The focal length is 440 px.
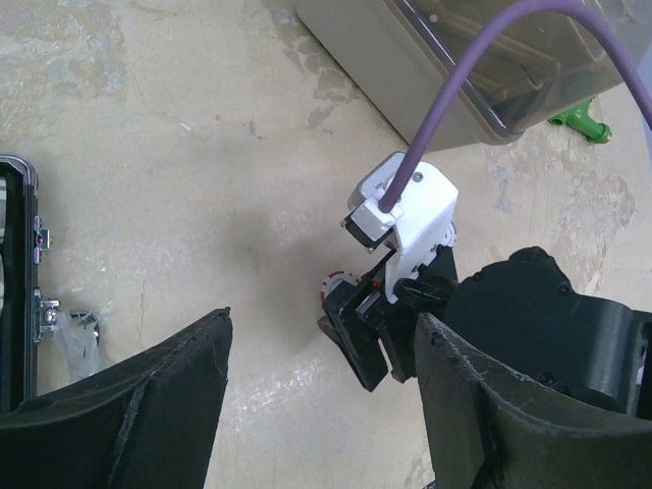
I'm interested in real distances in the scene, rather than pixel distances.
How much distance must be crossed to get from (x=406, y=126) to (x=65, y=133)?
277 millimetres

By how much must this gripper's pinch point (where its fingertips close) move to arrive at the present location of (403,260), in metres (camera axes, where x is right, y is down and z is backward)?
(0.044, -0.017, -0.090)

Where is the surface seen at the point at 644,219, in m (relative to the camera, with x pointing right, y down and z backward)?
(0.486, -0.038, -0.638)

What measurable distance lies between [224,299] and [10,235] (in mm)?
144

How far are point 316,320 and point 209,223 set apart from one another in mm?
122

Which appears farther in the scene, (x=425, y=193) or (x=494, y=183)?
(x=494, y=183)

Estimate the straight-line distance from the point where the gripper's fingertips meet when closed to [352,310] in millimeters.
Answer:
119

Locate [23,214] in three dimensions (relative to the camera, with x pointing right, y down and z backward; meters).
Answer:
(-0.176, -0.018, -0.263)

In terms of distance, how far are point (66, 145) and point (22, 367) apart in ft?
0.48

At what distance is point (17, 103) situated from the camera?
29.6 cm

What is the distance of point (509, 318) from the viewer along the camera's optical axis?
17.2 cm

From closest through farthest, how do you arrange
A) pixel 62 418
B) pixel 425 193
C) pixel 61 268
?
pixel 62 418 → pixel 425 193 → pixel 61 268

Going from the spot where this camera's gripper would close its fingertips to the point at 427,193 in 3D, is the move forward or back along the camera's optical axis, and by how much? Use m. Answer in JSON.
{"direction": "forward", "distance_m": 0.086}

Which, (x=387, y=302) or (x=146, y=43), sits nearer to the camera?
(x=387, y=302)

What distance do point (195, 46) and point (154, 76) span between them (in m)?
0.04

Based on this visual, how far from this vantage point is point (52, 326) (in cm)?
26.6

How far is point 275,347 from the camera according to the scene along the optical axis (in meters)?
0.36

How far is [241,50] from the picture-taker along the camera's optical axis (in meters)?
0.37

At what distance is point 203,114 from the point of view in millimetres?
350

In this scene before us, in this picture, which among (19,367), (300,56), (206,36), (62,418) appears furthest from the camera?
(300,56)

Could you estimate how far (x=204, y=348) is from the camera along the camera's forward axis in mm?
118

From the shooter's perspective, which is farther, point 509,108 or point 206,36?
point 206,36

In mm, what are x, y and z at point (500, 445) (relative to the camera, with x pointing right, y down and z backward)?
(28, 32, -68)

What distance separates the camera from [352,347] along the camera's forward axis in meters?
0.28

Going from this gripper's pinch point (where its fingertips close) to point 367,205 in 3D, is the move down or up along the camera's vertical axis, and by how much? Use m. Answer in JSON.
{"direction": "up", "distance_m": 0.045}

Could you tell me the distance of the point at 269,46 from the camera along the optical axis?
37.9cm

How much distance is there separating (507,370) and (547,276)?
93mm
